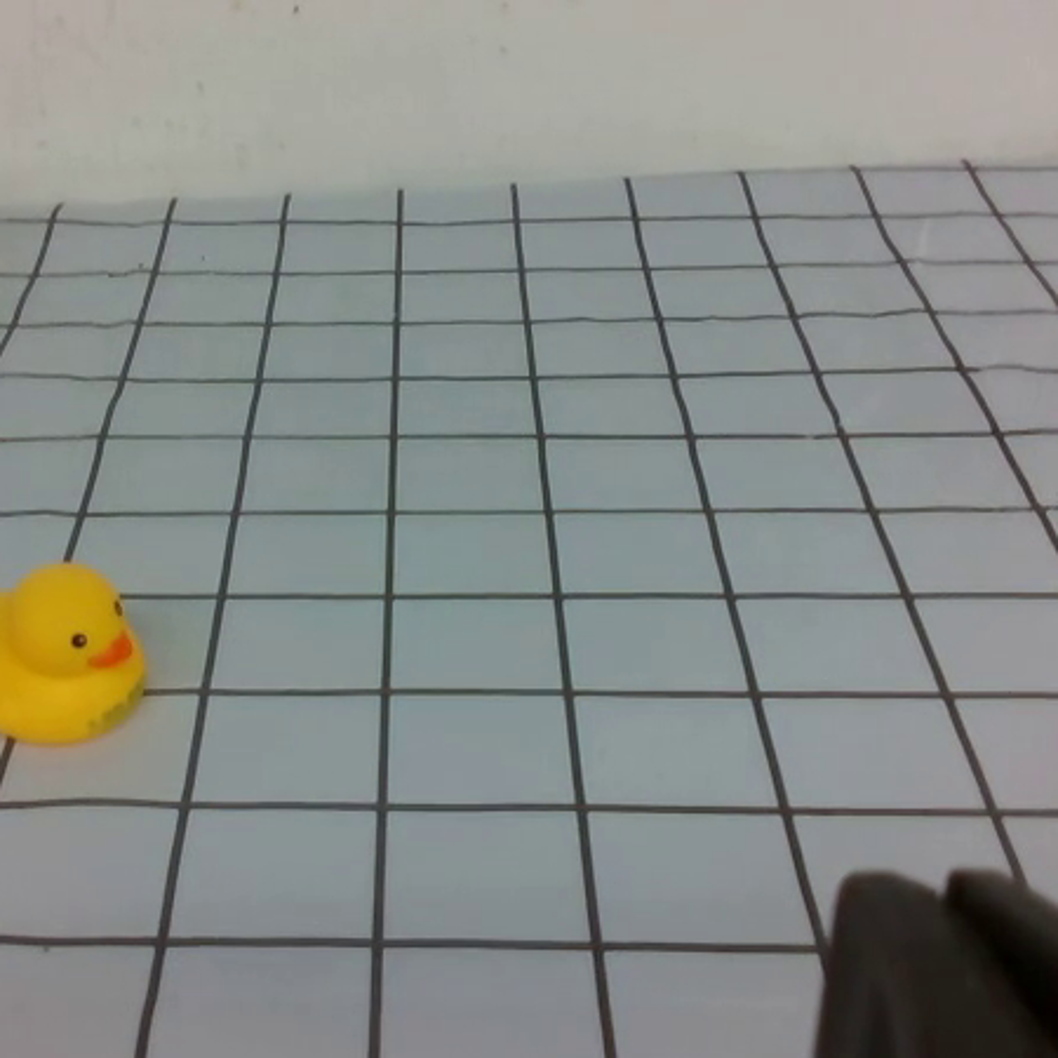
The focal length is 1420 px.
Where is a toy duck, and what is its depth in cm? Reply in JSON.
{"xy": [48, 647], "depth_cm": 29.9}
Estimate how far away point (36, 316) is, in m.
0.448
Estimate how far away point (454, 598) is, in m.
0.346
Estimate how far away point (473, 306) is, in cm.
45.0
